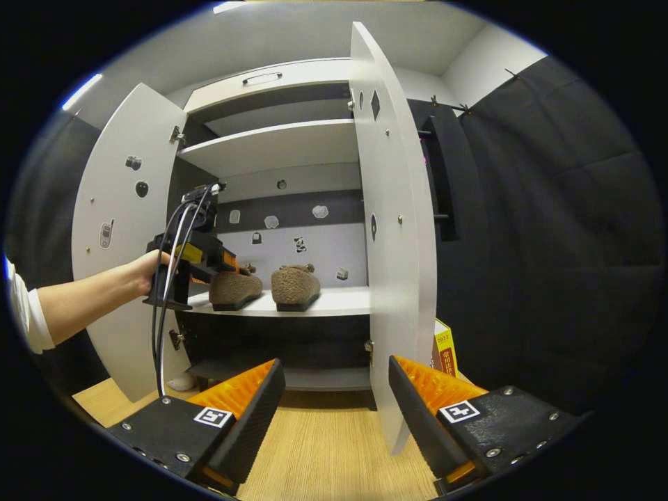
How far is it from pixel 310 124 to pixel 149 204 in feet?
1.407

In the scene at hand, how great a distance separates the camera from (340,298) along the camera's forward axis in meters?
0.502

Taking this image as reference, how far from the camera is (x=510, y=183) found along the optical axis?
0.656 m

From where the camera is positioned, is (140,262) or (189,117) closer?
(140,262)

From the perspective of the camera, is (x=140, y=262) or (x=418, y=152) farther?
(x=140, y=262)

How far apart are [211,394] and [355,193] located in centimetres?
68.7

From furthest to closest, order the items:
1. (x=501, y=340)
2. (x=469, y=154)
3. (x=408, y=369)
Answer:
1. (x=469, y=154)
2. (x=501, y=340)
3. (x=408, y=369)

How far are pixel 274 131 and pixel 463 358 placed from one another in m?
1.201

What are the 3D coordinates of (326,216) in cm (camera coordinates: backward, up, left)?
(-69.3, 12.3, 2.3)

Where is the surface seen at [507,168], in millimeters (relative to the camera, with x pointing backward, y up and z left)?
(-655, 397, -732)

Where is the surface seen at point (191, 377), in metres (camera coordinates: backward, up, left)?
(-0.432, -0.408, 0.406)

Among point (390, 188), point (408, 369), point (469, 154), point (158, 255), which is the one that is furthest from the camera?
point (469, 154)

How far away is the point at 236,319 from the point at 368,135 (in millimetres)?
722

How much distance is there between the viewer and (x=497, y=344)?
681 millimetres

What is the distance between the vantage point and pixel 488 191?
2.527ft

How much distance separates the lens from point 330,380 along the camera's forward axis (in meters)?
0.415

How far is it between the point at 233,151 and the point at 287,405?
31.16 inches

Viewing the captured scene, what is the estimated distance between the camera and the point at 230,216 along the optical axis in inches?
27.60

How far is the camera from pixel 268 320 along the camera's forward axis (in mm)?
678

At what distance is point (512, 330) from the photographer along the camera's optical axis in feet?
2.044

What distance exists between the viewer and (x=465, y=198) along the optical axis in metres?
0.814

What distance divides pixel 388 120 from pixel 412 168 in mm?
74

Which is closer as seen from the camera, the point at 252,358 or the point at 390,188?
the point at 390,188
